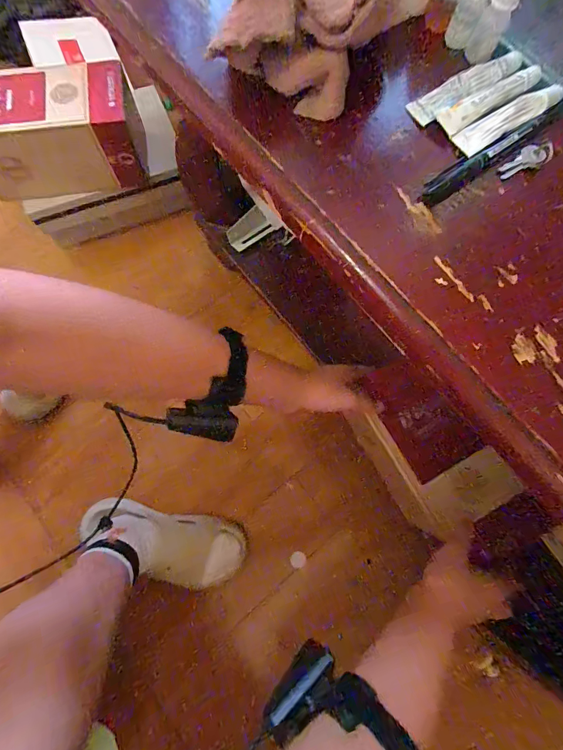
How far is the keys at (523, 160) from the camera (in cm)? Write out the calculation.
Endpoints: (497, 169), (554, 150)
Actual size ≈ 4.5 cm
Size in the image = √((554 - 497)² + (169 - 150)²) = 60 px
Focal length ≈ 360 px
Distance = focal length × actual size / size in the image = 360 × 4.5 / 60 = 27.0 cm
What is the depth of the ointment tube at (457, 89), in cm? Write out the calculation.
Endpoints: (412, 117), (519, 52)
Actual size ≈ 9.9 cm
Size in the image = √((519 - 412)² + (117 - 52)²) = 125 px
Distance = focal length × actual size / size in the image = 360 × 9.9 / 125 = 28.5 cm
